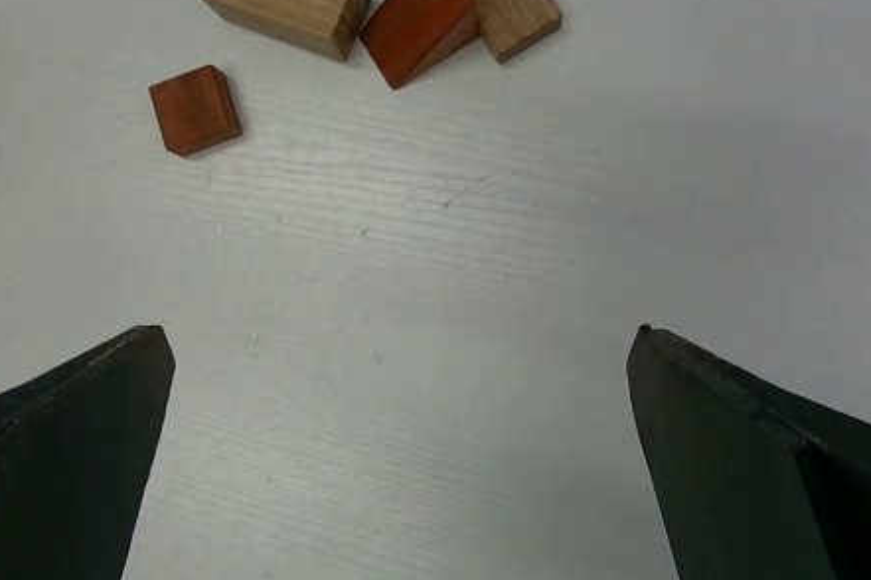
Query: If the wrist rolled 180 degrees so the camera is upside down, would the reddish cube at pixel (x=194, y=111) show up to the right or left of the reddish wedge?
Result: right
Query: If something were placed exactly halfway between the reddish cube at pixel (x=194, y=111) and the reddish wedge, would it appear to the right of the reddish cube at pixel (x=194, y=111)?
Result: yes
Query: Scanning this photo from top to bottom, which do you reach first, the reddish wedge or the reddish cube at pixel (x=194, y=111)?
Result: the reddish wedge
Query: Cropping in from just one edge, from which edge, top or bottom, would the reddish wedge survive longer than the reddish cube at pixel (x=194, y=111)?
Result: bottom
